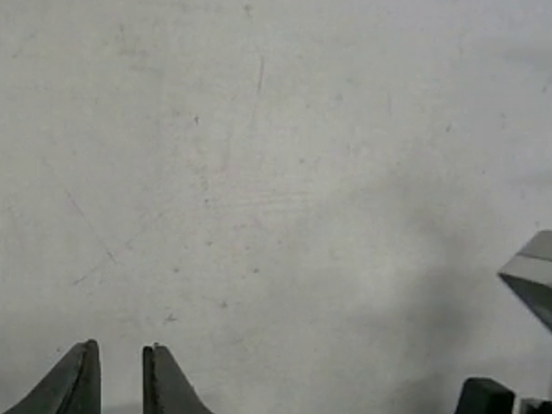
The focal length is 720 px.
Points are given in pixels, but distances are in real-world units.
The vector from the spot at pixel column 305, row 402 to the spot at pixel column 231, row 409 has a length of 35 millimeters.
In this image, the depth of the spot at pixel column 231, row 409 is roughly 282 millimeters.
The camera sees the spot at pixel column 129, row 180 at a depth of 269 millimeters.
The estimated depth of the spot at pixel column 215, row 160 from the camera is 290 millimeters.
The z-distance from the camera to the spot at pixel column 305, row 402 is 301 millimeters.
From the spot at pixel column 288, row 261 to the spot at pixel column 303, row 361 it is 42 millimeters.
